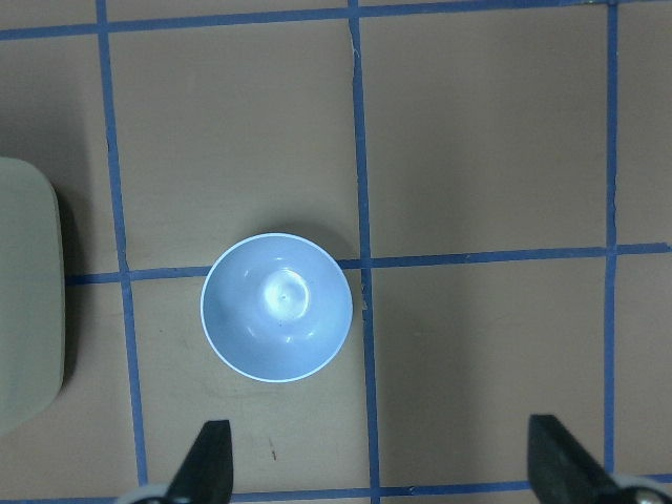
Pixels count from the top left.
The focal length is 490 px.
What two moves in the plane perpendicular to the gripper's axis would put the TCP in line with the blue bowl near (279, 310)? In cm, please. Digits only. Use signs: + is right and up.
(-7.4, -3.6)
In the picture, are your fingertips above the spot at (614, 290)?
no
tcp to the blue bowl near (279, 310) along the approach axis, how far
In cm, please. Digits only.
32.4
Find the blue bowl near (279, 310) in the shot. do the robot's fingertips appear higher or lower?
lower
